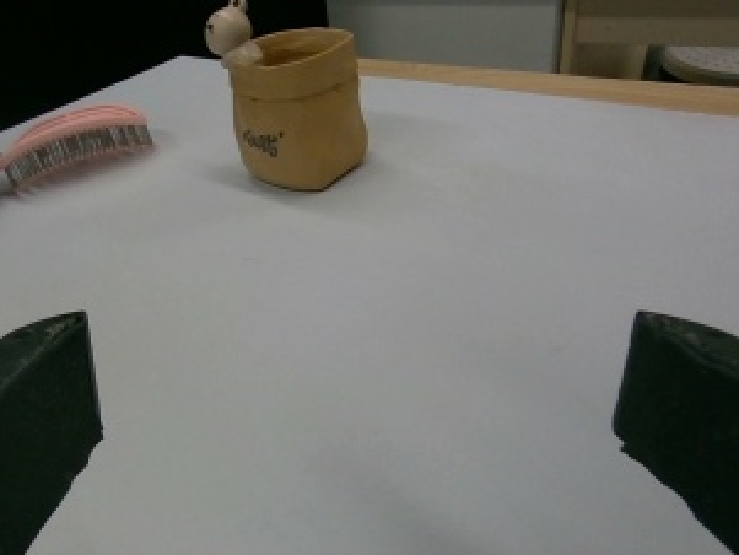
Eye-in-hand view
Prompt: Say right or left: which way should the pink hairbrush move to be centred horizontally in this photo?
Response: right

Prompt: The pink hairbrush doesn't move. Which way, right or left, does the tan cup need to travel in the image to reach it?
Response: left

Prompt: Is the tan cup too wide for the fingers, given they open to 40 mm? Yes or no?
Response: yes

